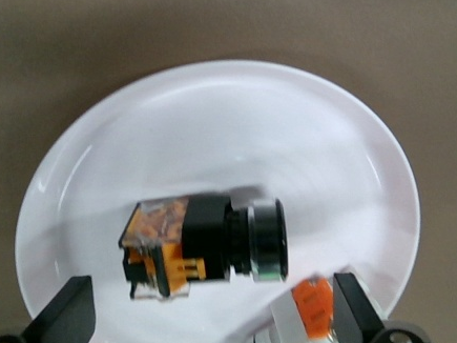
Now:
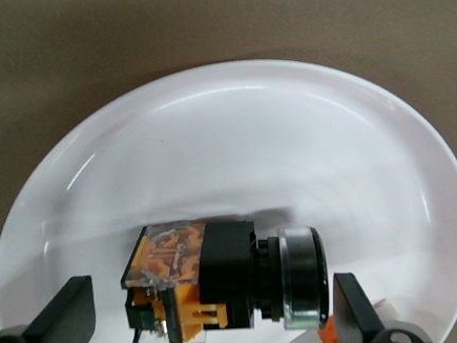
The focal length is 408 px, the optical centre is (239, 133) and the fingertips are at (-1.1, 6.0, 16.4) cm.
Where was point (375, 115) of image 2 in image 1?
[329, 105]
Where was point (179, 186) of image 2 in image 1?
[166, 167]
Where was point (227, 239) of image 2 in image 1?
[206, 209]
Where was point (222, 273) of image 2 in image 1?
[200, 234]
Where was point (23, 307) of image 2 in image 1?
[40, 273]
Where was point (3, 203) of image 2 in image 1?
[21, 185]
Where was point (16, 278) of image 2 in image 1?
[34, 248]
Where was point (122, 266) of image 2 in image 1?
[119, 231]
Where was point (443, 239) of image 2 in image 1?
[394, 211]
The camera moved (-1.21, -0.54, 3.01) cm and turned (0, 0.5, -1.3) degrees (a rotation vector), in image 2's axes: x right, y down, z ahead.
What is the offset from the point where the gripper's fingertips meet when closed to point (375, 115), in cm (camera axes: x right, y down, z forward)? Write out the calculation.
In image 1: (329, 105)
Lens distortion: small
With the camera's turn undone = (329, 105) rotated by (0, -0.5, 1.3) degrees = (326, 107)
Parallax in x = 326 - 375 = -49 px
Pixels from centre = 326 - 239 = 87 px
Depth = (focal length · move right - pixels from centre · move ahead) / parallax = (408 · (-1.21) - 87 · 3.01) / (-49) = (-493.68 - 261.87) / (-49) = -755.55 / (-49) = 15.4 cm
Right of the camera = (x - centre x) · depth / focal length = (375 - 239) · 15.4 / 408 = 5.1 cm
Down from the camera = (y - centre y) · depth / focal length = (115 - 133) · 15.4 / 408 = -0.7 cm
Offset = (right, down, depth) - fingertips = (5.1, -0.7, 15.4) - (-1.1, 6.0, 16.4) = (6.2, -6.7, -1.0) cm
Would the fingertips close on that exact spot? no
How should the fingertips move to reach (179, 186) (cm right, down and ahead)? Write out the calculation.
In image 1: (166, 167)
Lens distortion: small
With the camera's turn undone = (166, 167) rotated by (0, -0.5, 1.3) degrees = (162, 165)
Parallax in y = 165 - 186 = -21 px
Pixels from centre = 165 - 133 = 32 px
Depth = (focal length · move down - pixels from centre · move ahead) / parallax = (408 · (-0.54) - 32 · 3.01) / (-21) = (-220.32 - 96.32) / (-21) = -316.64 / (-21) = 15.1 cm
Right of the camera = (x - centre x) · depth / focal length = (179 - 239) · 15.1 / 408 = -2.2 cm
Down from the camera = (y - centre y) · depth / focal length = (186 - 133) · 15.1 / 408 = 2.0 cm
Offset = (right, down, depth) - fingertips = (-2.2, 2.0, 15.1) - (-1.1, 6.0, 16.4) = (-1.1, -4.0, -1.3) cm
Would the fingertips close on that exact spot? no
